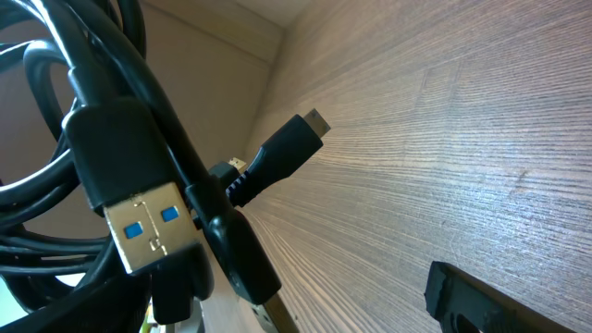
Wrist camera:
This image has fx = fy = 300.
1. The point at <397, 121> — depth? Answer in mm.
Estimated at 290 mm.
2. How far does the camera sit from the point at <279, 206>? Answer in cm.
49.2 cm.
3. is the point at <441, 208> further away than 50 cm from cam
no
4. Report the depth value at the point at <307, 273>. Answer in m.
0.352 m from the camera.
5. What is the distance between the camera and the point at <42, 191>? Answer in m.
Around 0.095 m.
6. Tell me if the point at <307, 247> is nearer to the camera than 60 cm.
yes
